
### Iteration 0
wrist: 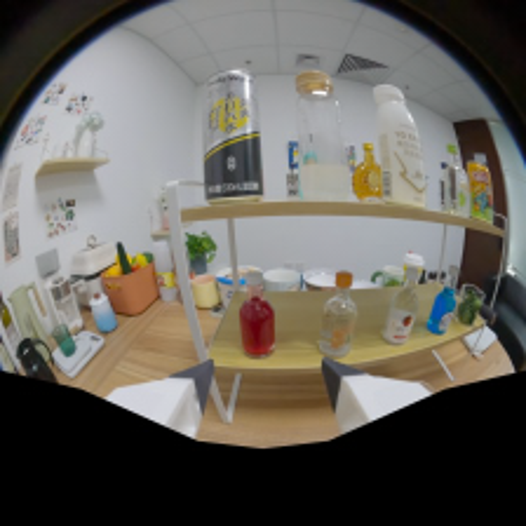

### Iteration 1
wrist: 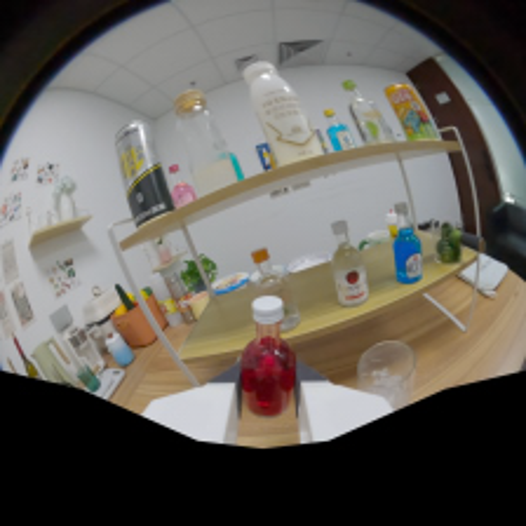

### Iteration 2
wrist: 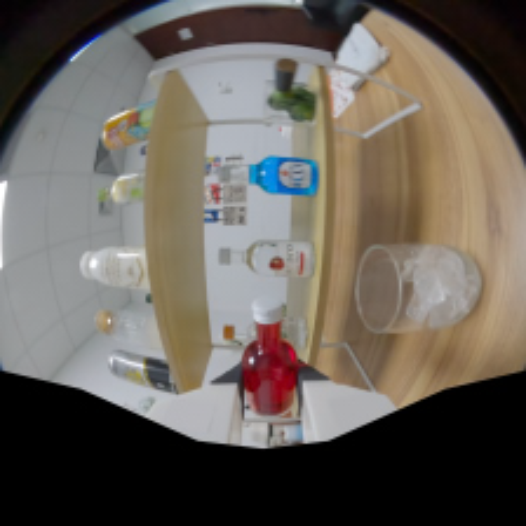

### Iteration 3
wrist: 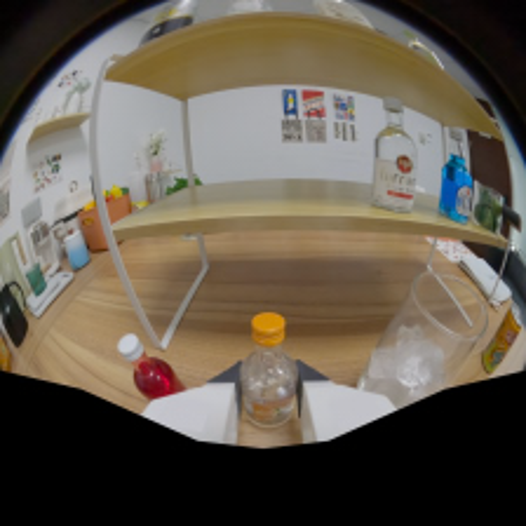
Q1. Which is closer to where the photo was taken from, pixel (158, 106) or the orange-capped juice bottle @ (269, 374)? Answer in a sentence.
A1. Weighing pixel (158, 106) against the orange-capped juice bottle @ (269, 374) for camera distance, the nearer is the orange-capped juice bottle @ (269, 374).

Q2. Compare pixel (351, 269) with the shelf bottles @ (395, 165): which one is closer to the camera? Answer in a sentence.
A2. Checking pixel (351, 269) against the shelf bottles @ (395, 165), the one with less depth is the shelf bottles @ (395, 165).

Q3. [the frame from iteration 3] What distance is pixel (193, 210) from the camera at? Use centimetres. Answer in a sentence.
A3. Along the camera's viewing axis, pixel (193, 210) is 15.4 centimeters out.

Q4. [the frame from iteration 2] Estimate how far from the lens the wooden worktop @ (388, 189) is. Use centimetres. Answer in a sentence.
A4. The depth at the wooden worktop @ (388, 189) is 28.3 centimeters.

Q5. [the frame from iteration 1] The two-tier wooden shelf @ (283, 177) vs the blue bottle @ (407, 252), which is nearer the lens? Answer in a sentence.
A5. In the comparison between the two-tier wooden shelf @ (283, 177) and the blue bottle @ (407, 252), the closer to the camera is the two-tier wooden shelf.

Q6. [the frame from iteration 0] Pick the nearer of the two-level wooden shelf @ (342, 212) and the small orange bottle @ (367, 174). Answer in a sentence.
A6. The two-level wooden shelf @ (342, 212) and the small orange bottle @ (367, 174) differ in depth, and the closer of them is the two-level wooden shelf.

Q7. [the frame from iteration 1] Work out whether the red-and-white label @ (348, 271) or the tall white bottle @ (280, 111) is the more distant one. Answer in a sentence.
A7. Of the red-and-white label @ (348, 271) and the tall white bottle @ (280, 111), the one farther from the camera is the red-and-white label.

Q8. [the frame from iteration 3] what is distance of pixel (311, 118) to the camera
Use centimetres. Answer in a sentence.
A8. The depth of pixel (311, 118) is 148.0 centimeters.

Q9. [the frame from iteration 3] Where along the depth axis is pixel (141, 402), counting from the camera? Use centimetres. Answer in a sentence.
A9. Pixel (141, 402) appears at a camera distance of 14.9 centimeters.

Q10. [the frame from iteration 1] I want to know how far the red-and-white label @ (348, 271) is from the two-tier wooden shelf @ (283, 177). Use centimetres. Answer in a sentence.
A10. The distance separating the red-and-white label @ (348, 271) and the two-tier wooden shelf @ (283, 177) is roughly 11.9 centimeters.

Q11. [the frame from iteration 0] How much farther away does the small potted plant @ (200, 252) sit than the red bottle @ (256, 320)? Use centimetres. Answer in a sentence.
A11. The depth of the small potted plant @ (200, 252) exceeds that of the red bottle @ (256, 320) by 117.7 centimeters.

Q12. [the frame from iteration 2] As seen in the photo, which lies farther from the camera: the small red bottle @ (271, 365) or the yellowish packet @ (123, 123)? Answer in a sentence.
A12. Seen from the camera, of the small red bottle @ (271, 365) and the yellowish packet @ (123, 123) the further one is the yellowish packet.

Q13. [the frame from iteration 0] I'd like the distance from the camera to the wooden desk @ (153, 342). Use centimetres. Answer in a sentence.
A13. Along the camera's viewing axis, the wooden desk @ (153, 342) is 46.9 centimeters out.

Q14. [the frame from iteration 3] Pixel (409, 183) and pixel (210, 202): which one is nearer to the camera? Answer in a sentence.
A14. Looking at pixel (409, 183) and pixel (210, 202), what sits nearer the lens is pixel (409, 183).

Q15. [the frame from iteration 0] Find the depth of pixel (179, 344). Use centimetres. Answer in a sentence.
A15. The estimated depth of pixel (179, 344) from the camera is 46.9 centimeters.

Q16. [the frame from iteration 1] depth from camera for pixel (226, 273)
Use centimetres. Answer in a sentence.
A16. The range from the camera to pixel (226, 273) is 217.8 centimeters.

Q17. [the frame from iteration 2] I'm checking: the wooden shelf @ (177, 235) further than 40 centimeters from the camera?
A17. No

